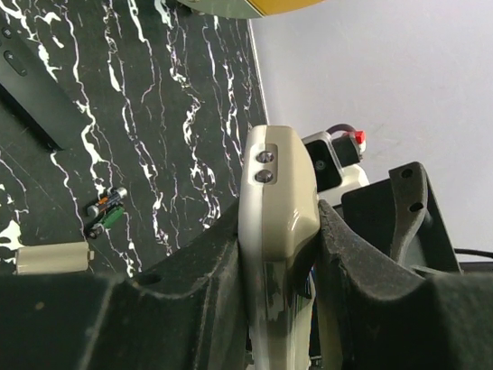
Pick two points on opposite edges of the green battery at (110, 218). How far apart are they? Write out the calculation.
Physical size ≈ 4.0 cm
Endpoints: (90, 236), (123, 207)
Apparent size = √((123 - 90)² + (236 - 207)²) = 44 px
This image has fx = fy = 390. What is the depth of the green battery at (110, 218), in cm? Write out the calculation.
Depth = focal length × physical size / apparent size = 390 × 4.0 / 44 = 35.5 cm
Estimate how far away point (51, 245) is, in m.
0.307
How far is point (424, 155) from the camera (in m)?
0.709
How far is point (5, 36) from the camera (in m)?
0.276
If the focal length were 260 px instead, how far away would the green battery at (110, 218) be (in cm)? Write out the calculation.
Depth = focal length × physical size / apparent size = 260 × 4.0 / 44 = 23.6 cm
